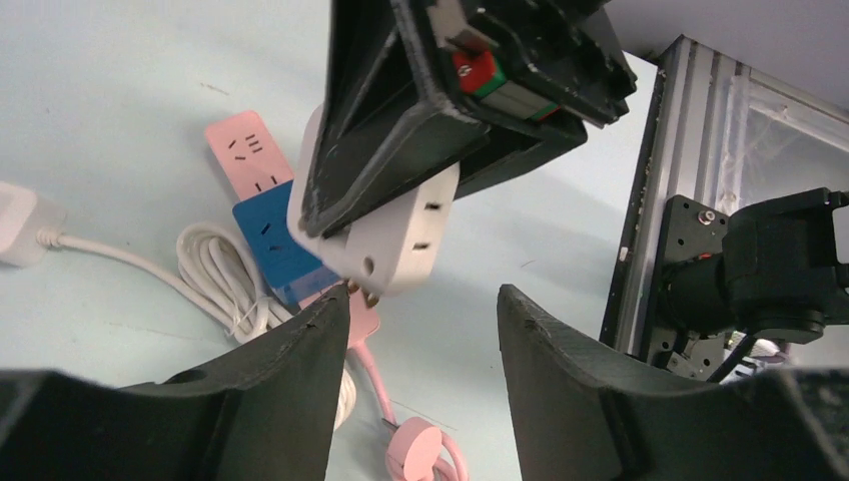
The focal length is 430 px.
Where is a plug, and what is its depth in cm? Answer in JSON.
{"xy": [30, 214], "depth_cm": 28.7}
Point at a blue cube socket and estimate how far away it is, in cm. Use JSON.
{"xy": [292, 270], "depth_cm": 25.1}
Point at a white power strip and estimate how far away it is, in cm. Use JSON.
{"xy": [378, 255], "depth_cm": 13.4}
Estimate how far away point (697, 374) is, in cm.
35.6
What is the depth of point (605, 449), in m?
0.060
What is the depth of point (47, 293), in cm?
30.1
